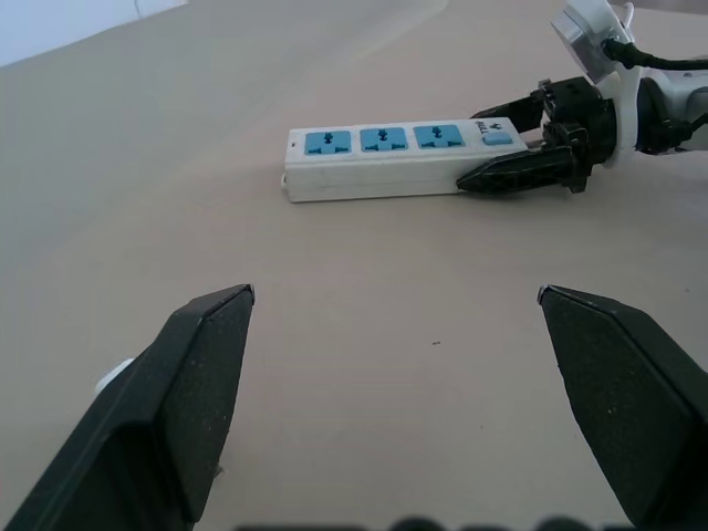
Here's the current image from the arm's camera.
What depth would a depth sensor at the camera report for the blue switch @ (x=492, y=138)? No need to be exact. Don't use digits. Thirty-two centimetres.
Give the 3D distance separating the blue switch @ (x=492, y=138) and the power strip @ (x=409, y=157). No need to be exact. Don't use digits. Six centimetres.
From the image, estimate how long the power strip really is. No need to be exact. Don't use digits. Sixteen centimetres.
